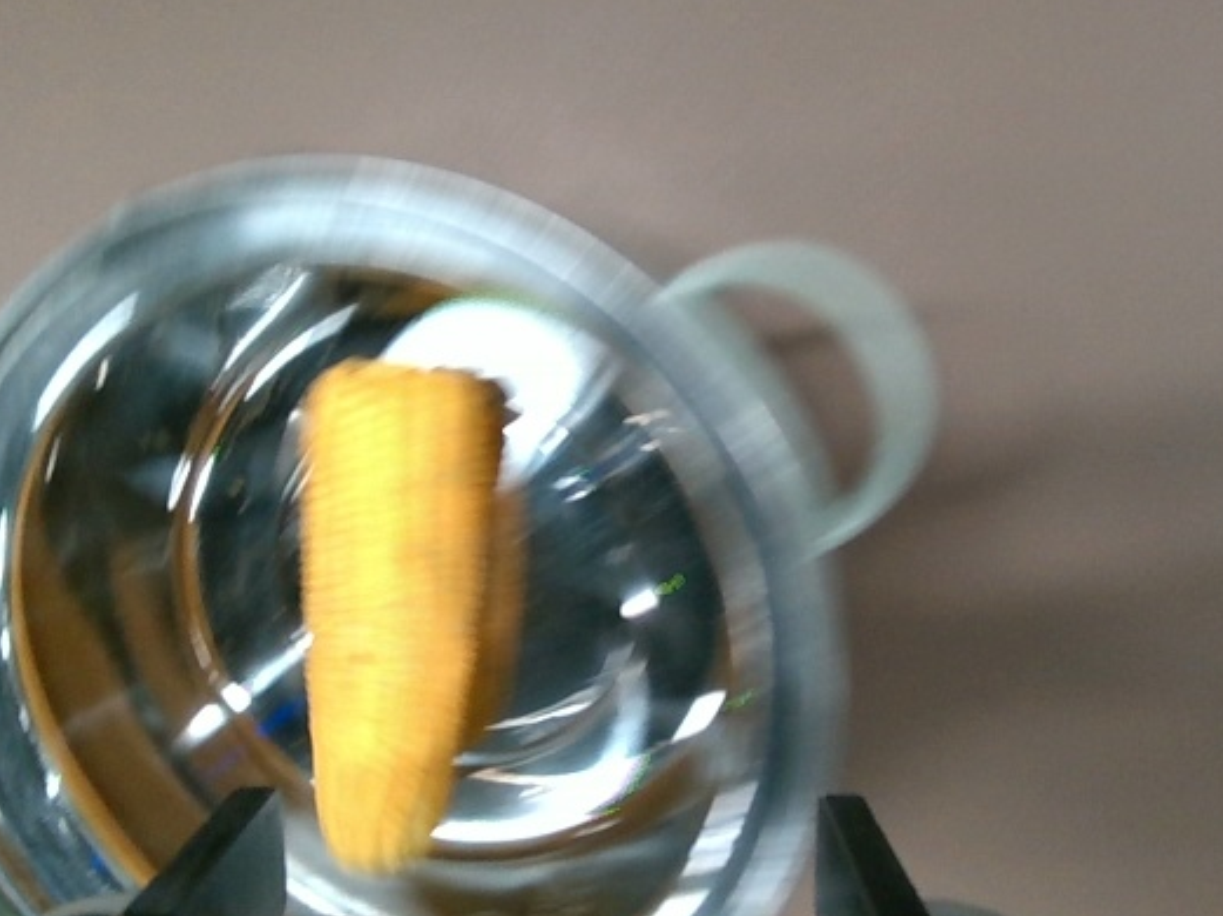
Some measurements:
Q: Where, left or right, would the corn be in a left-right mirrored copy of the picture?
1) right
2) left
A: 1)
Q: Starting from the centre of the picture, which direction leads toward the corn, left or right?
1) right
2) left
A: 2)
